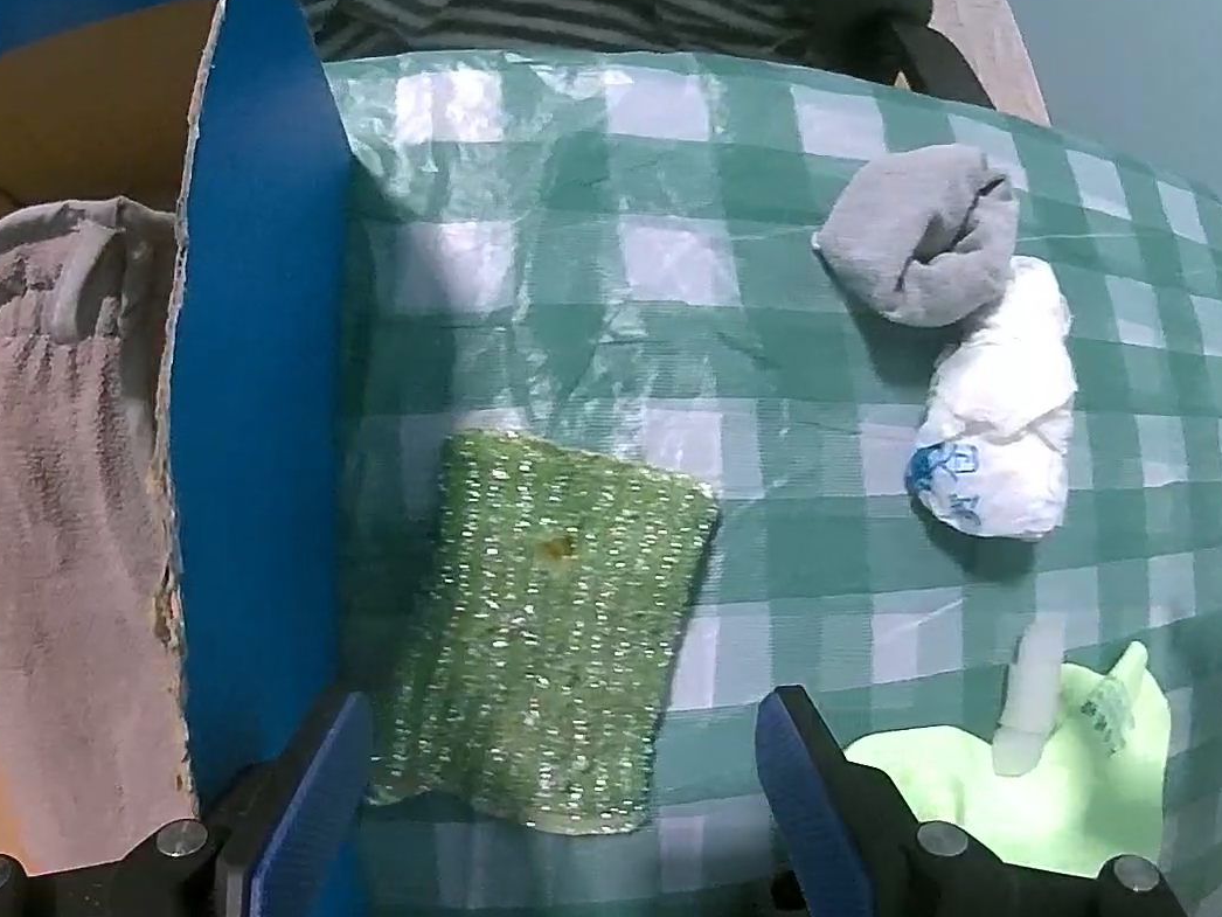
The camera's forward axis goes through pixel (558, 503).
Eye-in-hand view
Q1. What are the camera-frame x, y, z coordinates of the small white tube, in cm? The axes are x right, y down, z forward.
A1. (15.5, 5.6, 19.2)

